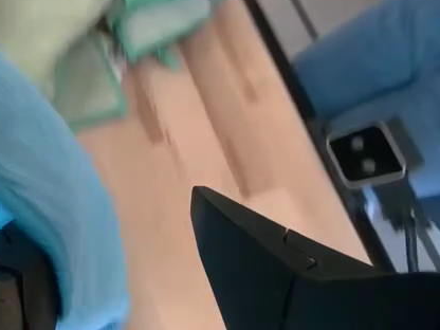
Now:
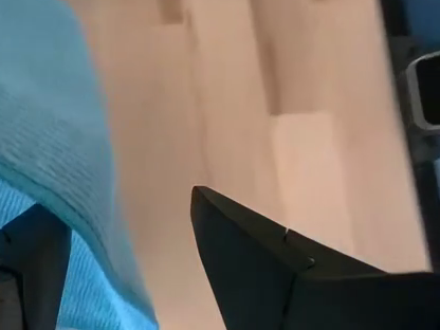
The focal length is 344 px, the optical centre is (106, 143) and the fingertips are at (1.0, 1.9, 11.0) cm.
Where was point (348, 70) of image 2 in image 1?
[287, 152]
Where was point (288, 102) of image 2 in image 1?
[252, 186]
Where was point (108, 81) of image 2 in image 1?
[121, 202]
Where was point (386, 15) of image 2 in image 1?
[298, 106]
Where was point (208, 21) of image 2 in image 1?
[182, 134]
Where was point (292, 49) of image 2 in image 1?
[245, 143]
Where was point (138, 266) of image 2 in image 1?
out of view
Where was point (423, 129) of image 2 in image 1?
[349, 188]
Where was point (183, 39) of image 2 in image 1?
[167, 154]
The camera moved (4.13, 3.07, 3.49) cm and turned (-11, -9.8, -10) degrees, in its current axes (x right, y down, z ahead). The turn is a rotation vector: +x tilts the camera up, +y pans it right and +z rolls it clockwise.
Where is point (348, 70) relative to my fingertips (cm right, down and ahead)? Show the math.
Match in image 1: (287, 152)
Lens distortion: small
Corrected for the turn = (287, 152) rotated by (11, 9.8, 10) degrees = (372, 124)
Shift in y = 124 - 70 = 54 px
Pixels from centre = 124 - 143 = -19 px
Depth = (focal length * move down - pixels from centre * move ahead) / shift = (344 * 3.07 - (-19) * 3.49) / 54 = (1056.08 - (-66.31)) / 54 = 1122.39 / 54 = 20.8 cm
Right of the camera: about 14.8 cm
Down from the camera: about -4.5 cm
From the fingertips = (right, down, depth) - fingertips = (14.8, -4.5, 20.8) - (1.0, 1.9, 11.0) = (13.8, -6.4, 9.8) cm
Is that point where the fingertips would close? no
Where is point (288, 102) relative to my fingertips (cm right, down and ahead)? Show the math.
Match in image 1: (252, 186)
Lens distortion: small
Corrected for the turn = (252, 186) rotated by (11, 9.8, 10) degrees = (320, 153)
Shift in y = 153 - 102 = 51 px
Pixels from centre = 153 - 143 = 10 px
Depth = (focal length * move down - pixels from centre * move ahead) / shift = (344 * 3.07 - 10 * 3.49) / 51 = (1056.08 - 34.9) / 51 = 1021.18 / 51 = 20.0 cm
Right of the camera = (x - centre x) * depth / focal length = (288 - 106) * 20.0 / 344 = 10.6 cm
Down from the camera = (y - centre y) * depth / focal length = (102 - 143) * 20.0 / 344 = -2.4 cm
From the fingertips = (right, down, depth) - fingertips = (10.6, -2.4, 20.0) - (1.0, 1.9, 11.0) = (9.6, -4.3, 9.0) cm
Is that point where the fingertips would close? no
